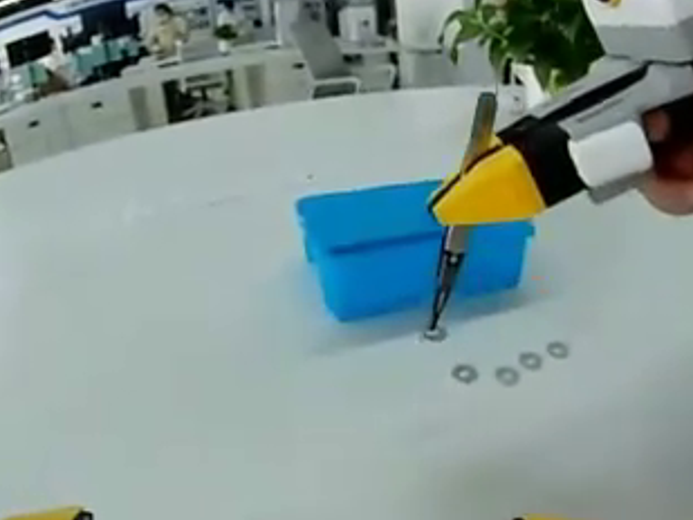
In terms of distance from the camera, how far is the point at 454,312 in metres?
0.342

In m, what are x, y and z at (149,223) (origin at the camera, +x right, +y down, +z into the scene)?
(-0.230, -0.045, 0.521)

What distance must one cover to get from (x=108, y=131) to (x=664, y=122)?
259.2 cm

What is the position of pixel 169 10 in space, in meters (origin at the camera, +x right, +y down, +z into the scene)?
(-1.863, -2.769, 4.399)

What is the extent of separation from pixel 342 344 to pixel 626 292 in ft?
0.806

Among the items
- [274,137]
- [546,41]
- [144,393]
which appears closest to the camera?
[144,393]

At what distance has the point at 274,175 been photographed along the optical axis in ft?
2.051

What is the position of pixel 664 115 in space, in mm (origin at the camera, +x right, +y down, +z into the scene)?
(128, -59, 153)

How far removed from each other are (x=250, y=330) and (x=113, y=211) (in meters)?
0.342

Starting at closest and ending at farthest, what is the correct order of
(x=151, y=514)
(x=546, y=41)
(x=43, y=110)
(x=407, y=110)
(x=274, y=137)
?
1. (x=151, y=514)
2. (x=546, y=41)
3. (x=274, y=137)
4. (x=407, y=110)
5. (x=43, y=110)

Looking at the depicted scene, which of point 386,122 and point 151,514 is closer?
point 151,514

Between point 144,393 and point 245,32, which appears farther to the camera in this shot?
point 245,32

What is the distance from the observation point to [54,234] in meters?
0.521

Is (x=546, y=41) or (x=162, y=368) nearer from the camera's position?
(x=162, y=368)

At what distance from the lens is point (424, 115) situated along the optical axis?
90.1cm

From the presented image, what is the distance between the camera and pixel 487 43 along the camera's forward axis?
727 mm

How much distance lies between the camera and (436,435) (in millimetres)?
245

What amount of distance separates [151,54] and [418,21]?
9.499 feet

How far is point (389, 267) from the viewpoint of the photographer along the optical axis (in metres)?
0.321

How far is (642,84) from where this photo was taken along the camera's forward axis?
0.537 feet

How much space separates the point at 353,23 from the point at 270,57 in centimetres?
91.3

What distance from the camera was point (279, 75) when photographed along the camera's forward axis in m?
2.514

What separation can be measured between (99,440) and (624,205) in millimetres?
585
